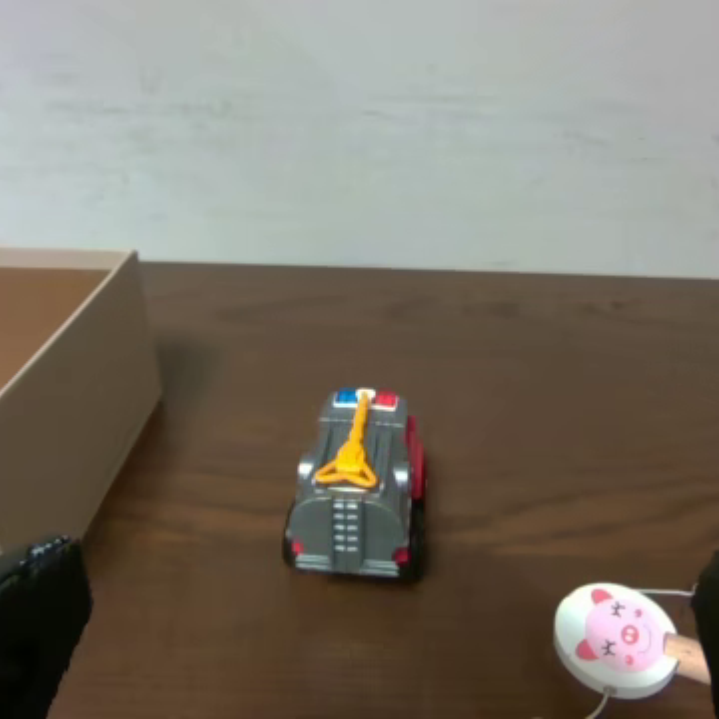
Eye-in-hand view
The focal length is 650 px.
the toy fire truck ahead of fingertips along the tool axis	153 mm
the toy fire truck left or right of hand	Left
